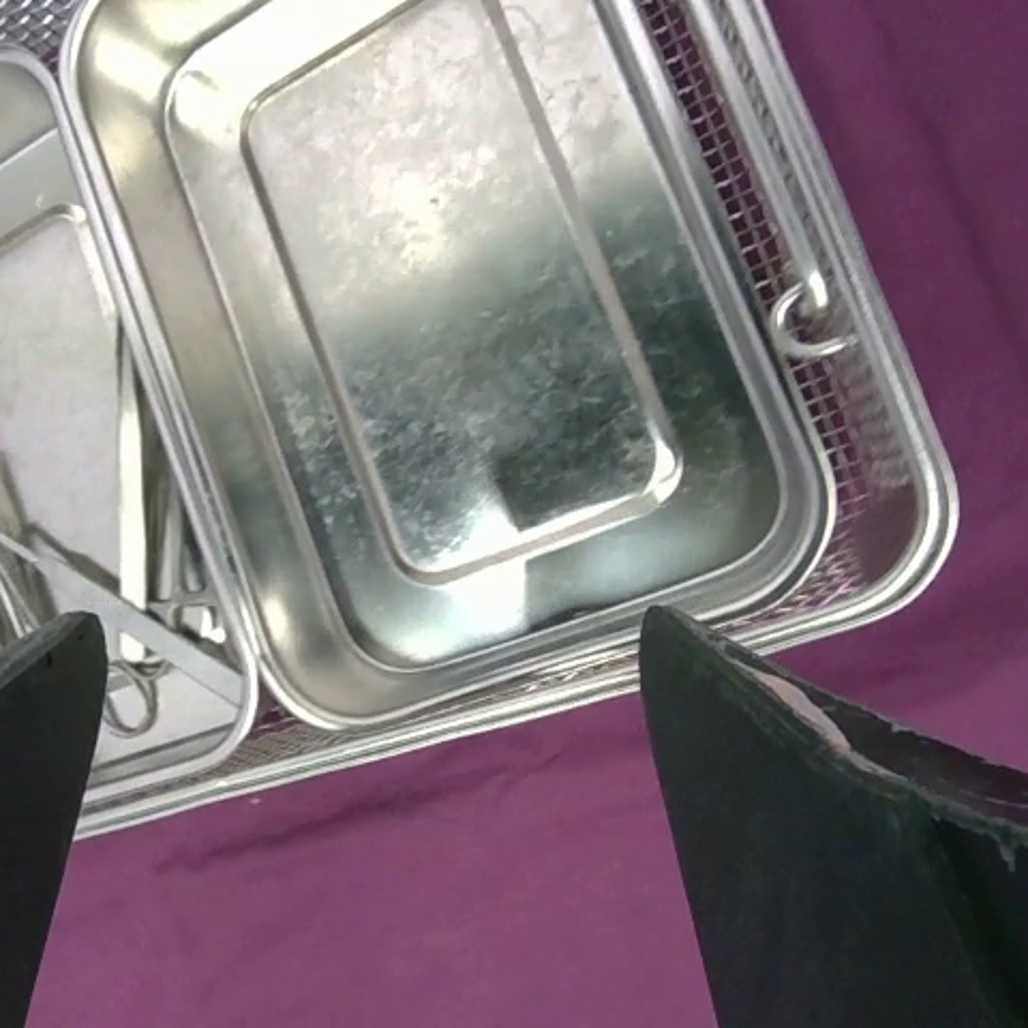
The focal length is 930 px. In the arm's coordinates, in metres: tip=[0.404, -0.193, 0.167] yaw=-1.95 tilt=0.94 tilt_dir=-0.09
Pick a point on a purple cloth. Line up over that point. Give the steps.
Purple cloth: pixel (437, 887)
Where the gripper would land: (546, 579)
Error right in the image: about -0.039 m
Error up in the image: about -0.103 m
Image right, in the arm's axes = (cos(yaw), sin(yaw)) = (cos(-1.95), sin(-1.95)) = (-0.370, -0.929)
Image up, in the arm's axes = (-sin(yaw), cos(yaw)) = (0.929, -0.370)
Move = error right * image right + error up * image up = -0.039 * (-0.370, -0.929) + (-0.103) * (0.929, -0.370) = (-0.081, 0.074) m
Goal = tip + move = (0.404, -0.193) + (-0.081, 0.074) = (0.323, -0.119) m
Distance to move = sqrt((-0.081)^2 + 0.074^2) = 0.110 m
Lined up before the move (within 0.02 m)? 0.110 >= 0.02, so no
